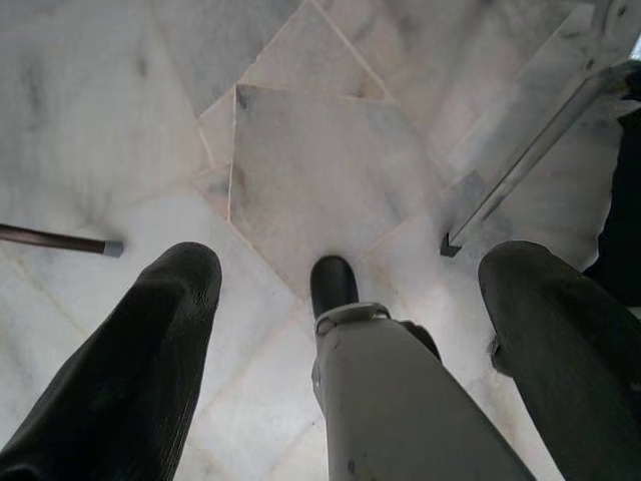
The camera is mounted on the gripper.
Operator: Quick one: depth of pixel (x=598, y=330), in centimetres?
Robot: 6.5 cm
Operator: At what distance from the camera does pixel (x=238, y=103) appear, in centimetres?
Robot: 60.5 cm
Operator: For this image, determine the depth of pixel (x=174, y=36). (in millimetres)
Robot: 598 mm
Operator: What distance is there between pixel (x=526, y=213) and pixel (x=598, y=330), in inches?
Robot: 24.1 in
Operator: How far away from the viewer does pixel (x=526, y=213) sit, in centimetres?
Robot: 61.7 cm
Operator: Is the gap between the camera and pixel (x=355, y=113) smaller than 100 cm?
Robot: yes
